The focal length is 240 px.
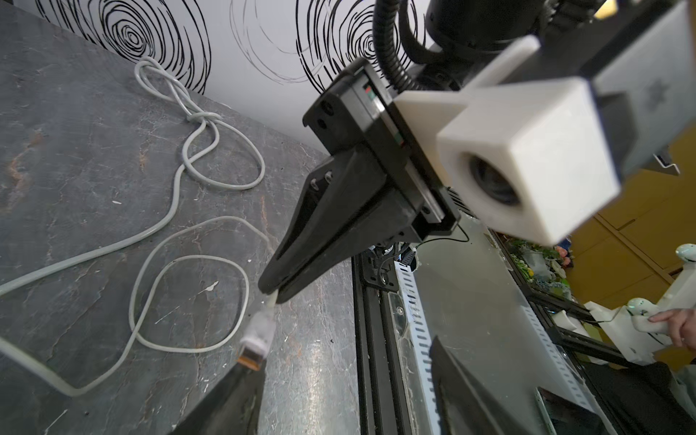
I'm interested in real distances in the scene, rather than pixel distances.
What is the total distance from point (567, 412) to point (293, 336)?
0.48 meters

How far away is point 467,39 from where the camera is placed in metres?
0.13

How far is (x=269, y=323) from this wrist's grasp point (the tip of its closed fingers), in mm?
34

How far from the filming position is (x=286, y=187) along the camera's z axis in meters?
0.46

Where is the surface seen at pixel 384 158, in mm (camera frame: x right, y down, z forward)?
(19, -27, 117)

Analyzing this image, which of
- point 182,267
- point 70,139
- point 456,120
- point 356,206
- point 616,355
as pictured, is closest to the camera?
point 456,120

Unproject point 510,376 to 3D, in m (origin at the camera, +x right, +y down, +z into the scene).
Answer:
(0.279, 0.248, 0.411)

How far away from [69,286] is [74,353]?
6.0cm

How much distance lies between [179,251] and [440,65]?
0.32 metres

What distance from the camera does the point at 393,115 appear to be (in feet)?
0.40

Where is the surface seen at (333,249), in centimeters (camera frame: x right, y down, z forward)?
(-0.6, 1.3, 11.8)

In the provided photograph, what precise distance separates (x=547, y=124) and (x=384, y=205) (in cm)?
7.5

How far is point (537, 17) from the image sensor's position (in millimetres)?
124

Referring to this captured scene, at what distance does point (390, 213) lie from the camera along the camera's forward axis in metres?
0.12

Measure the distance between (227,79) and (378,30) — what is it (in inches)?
22.86

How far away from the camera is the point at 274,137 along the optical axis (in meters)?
0.56

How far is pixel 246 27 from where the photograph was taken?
50.9cm

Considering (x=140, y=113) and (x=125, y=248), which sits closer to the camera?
(x=125, y=248)

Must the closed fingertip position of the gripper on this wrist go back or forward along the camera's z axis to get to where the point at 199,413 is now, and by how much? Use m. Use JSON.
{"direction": "back", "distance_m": 0.033}

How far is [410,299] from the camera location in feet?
1.36

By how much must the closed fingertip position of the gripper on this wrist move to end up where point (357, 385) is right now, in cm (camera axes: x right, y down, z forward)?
(1.4, 13.1, 19.0)

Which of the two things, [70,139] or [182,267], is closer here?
[182,267]

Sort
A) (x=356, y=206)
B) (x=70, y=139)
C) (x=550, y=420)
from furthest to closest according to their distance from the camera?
(x=550, y=420)
(x=70, y=139)
(x=356, y=206)

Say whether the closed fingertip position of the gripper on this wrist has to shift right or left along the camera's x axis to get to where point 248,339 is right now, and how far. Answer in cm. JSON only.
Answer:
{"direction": "left", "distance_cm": 3.7}

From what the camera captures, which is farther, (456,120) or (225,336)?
(225,336)

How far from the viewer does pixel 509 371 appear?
0.42 metres

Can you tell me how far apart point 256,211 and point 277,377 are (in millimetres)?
223
